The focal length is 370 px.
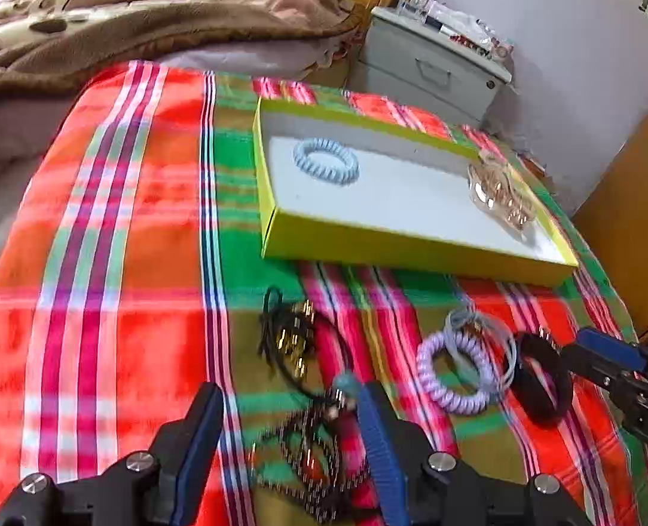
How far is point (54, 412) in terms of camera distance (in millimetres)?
109

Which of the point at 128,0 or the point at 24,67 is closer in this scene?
the point at 24,67

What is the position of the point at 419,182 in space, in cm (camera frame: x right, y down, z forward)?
(8.7, -7.4, 32.1)

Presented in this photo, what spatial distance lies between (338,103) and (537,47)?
120.4 cm

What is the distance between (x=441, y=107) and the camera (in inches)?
36.04

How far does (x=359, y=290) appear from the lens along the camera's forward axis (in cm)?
21.1

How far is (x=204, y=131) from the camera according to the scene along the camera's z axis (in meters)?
0.27

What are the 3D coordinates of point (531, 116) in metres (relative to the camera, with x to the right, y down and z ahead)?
(0.815, -0.582, 1.192)

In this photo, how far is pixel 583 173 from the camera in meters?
1.22

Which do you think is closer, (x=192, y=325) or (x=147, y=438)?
(x=147, y=438)

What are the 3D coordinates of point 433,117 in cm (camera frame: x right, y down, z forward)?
(14.8, -19.6, 45.1)

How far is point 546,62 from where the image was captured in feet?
3.43

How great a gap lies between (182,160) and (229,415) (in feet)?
0.59

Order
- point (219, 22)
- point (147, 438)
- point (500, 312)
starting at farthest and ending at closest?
point (219, 22) > point (500, 312) > point (147, 438)

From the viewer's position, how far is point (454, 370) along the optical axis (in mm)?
196

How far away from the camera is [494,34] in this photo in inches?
38.48

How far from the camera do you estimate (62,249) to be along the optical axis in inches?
6.28

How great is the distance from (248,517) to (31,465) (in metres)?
0.09

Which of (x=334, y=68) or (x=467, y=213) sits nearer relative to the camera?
(x=467, y=213)

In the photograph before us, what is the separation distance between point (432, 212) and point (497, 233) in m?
0.08

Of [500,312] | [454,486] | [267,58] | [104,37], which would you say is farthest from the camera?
[267,58]

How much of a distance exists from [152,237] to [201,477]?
0.473ft

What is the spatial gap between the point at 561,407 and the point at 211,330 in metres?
0.23
